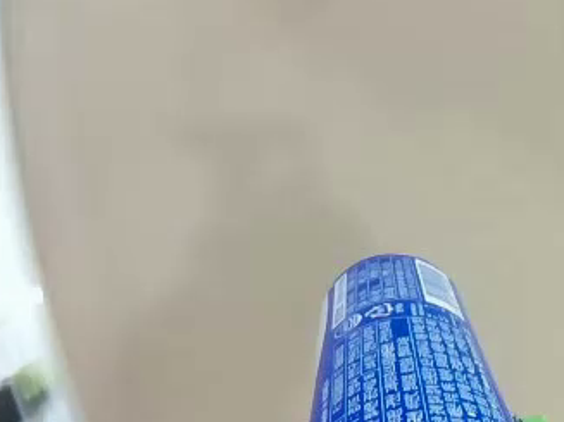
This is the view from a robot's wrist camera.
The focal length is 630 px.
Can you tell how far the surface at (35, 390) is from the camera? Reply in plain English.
By my estimate, the surface at (35, 390) is 39.4 cm from the camera.
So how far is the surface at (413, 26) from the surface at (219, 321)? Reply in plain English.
The direct distance between the surface at (413, 26) and the surface at (219, 321) works out to 24.2 cm.
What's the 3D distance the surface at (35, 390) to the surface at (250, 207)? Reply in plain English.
The Euclidean distance from the surface at (35, 390) to the surface at (250, 207) measures 19.3 cm.
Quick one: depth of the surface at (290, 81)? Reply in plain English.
The distance between the camera and the surface at (290, 81) comes out to 41.5 cm.
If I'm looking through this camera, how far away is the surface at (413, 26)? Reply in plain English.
Along the camera's viewing axis, the surface at (413, 26) is 42.2 cm out.
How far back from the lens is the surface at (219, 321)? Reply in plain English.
Relative to the camera, the surface at (219, 321) sits at a depth of 41.0 cm.
